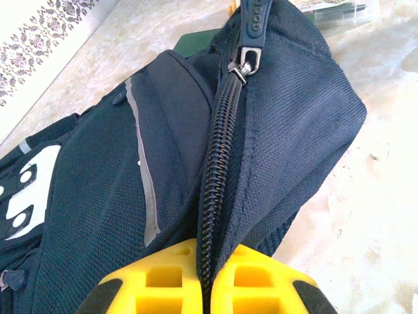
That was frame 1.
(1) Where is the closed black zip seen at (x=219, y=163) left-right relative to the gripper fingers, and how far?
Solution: Right 4 mm
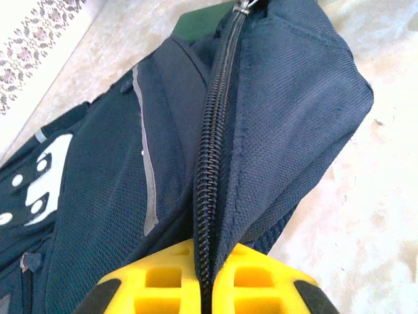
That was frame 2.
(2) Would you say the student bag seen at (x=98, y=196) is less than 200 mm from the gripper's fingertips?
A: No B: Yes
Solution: B
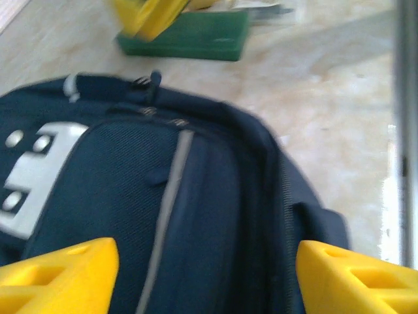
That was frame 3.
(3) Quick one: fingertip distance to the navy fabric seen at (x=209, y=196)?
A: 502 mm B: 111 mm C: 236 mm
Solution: B
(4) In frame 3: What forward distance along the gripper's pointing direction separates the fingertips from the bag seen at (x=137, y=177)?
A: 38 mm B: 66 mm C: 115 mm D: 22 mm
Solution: C
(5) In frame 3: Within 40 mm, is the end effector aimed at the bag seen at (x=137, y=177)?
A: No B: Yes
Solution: A
